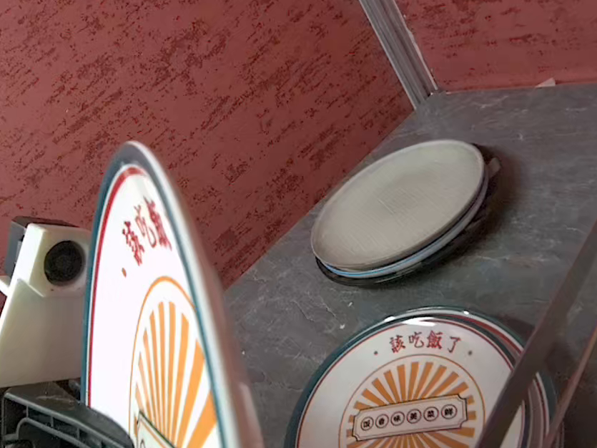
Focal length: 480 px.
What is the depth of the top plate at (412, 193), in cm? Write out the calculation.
Actual size ~ 20.4 cm
Edges: (316, 255), (480, 153)
Size in the image = sqrt((480 - 316)**2 + (255 - 153)**2) = 193 px
Depth = focal length * actual size / size in the image = 480 * 20.4 / 193 = 50.7 cm
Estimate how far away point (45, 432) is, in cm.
20.9
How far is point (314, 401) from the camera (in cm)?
41.0
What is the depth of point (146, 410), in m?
0.164
